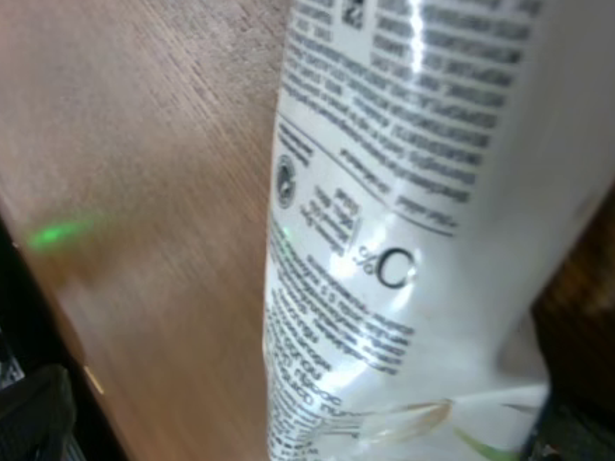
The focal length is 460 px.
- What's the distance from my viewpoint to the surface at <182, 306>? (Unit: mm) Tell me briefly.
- Approximately 184 mm.
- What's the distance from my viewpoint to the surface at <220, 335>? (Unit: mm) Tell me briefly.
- Approximately 171 mm.
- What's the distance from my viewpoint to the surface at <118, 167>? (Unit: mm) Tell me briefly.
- Approximately 187 mm.
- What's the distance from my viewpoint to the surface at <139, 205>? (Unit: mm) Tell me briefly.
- Approximately 184 mm.
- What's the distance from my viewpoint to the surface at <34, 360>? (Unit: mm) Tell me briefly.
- Approximately 302 mm.
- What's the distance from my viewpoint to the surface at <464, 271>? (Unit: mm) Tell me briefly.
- Approximately 66 mm.
